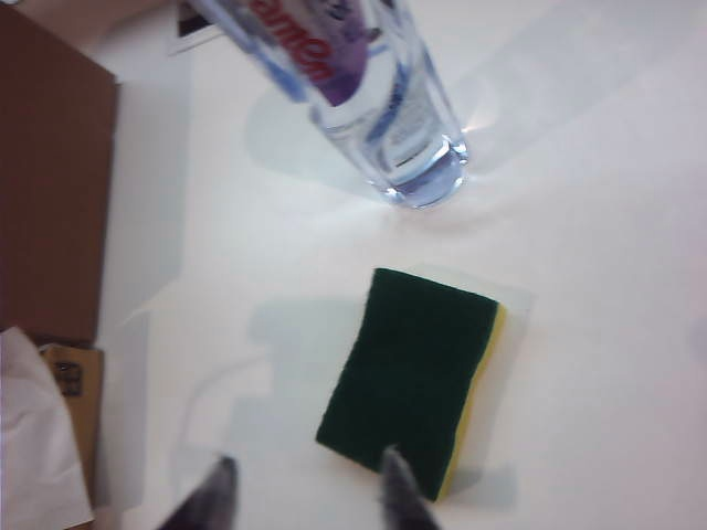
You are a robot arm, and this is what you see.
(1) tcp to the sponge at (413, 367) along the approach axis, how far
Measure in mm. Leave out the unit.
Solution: 130
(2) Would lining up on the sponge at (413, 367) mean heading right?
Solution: yep
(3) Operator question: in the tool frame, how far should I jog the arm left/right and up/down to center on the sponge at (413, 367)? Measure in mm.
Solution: right by 34, down by 98
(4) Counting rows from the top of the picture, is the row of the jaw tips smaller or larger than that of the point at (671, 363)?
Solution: larger
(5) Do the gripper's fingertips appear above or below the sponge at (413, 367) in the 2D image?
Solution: below
